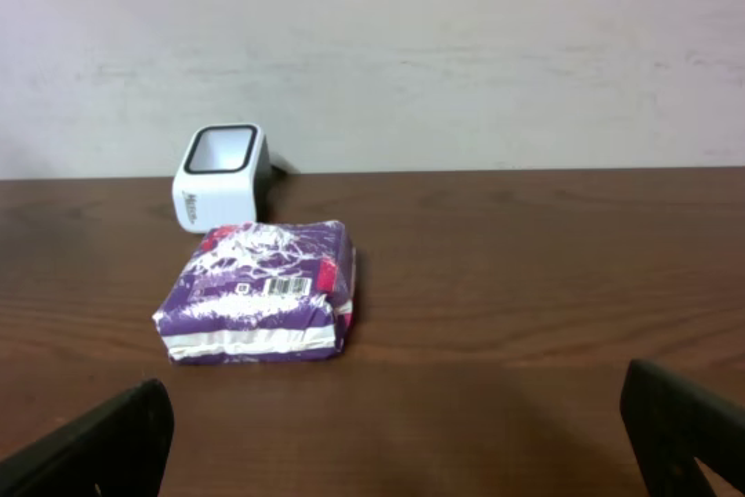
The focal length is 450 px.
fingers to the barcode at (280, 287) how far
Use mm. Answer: 226 millimeters
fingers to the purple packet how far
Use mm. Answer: 223 millimeters
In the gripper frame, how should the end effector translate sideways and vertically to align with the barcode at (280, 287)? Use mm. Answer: 73 millimeters left / 83 millimeters down
